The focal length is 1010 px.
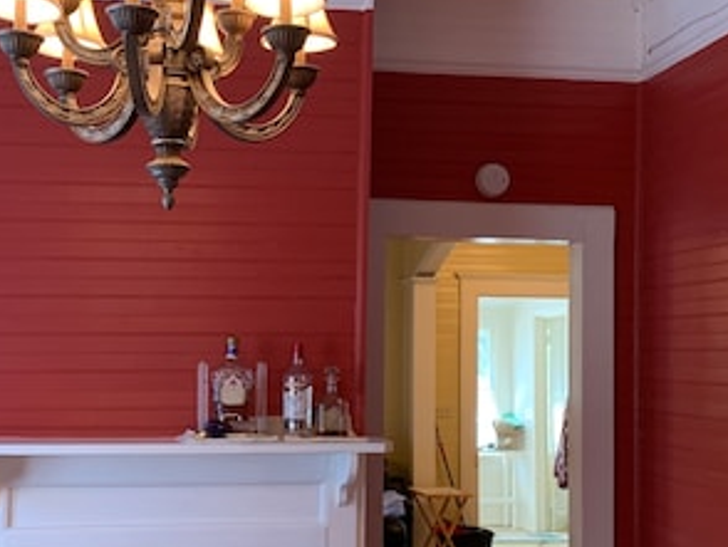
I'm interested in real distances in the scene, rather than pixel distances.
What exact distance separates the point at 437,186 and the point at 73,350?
1.75m

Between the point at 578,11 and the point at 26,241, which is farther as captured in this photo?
the point at 578,11

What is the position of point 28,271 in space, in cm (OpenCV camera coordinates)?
(-115, -1, 337)

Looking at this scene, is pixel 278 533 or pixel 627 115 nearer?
pixel 278 533

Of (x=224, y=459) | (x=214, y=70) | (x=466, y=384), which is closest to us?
(x=214, y=70)

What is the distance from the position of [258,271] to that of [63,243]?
2.23ft

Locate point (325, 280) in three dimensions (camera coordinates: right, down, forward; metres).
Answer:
(-0.14, 0.03, 3.55)

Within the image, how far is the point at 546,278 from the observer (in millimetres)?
8840

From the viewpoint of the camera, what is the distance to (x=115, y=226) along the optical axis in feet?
11.3

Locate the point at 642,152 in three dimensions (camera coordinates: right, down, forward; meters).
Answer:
(1.20, -0.52, 4.48)

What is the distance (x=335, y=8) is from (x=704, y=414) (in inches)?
80.9

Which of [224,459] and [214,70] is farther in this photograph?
[224,459]

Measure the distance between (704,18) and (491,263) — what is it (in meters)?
4.87

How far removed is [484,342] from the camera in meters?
10.4

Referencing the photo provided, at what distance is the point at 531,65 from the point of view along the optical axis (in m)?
4.42

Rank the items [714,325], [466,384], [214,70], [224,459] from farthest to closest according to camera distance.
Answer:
[466,384], [714,325], [224,459], [214,70]

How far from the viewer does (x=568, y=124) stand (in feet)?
14.6

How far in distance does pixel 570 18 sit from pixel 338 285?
1.74 metres

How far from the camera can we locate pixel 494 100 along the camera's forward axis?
4408 mm

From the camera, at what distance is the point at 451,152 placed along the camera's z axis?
14.3 ft

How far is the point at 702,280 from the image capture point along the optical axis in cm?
397

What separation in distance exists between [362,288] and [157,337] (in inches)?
29.0

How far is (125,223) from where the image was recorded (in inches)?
136
